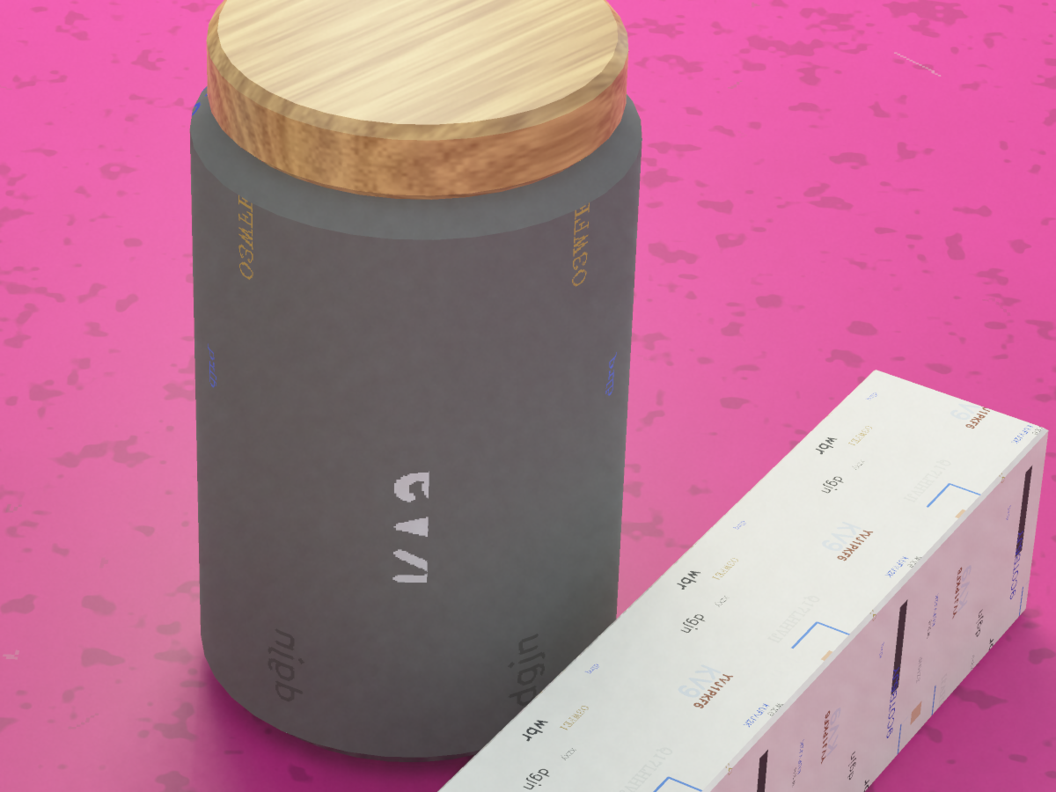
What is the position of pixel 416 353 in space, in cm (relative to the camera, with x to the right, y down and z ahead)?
(-2.0, -0.8, 66.6)

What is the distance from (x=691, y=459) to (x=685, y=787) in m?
0.175

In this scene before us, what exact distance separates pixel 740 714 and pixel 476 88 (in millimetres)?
120

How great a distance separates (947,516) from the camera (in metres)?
0.720

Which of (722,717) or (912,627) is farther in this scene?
(912,627)

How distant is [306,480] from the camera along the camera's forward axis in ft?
2.252

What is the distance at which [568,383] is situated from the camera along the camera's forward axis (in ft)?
2.243

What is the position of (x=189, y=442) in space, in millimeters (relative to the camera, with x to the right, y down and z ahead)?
(-74, 10, 815)

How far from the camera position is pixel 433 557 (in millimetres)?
691

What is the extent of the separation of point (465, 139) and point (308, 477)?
0.251 feet

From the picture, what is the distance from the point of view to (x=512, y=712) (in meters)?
0.717

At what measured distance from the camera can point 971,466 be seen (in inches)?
28.91

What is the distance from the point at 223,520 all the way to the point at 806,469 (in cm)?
11.5

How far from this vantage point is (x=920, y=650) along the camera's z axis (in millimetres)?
722

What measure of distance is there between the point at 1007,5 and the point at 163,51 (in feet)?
0.741

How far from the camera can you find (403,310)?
26.04 inches

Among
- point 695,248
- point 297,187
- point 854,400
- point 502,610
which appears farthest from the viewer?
point 695,248

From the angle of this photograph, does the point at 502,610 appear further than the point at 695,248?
No

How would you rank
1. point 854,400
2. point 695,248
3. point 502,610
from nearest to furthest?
point 502,610
point 854,400
point 695,248

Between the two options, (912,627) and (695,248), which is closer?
(912,627)

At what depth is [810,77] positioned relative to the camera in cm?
96.5

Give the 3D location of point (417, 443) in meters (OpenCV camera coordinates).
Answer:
(-0.020, 0.009, 0.677)

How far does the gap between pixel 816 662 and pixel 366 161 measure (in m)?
0.124
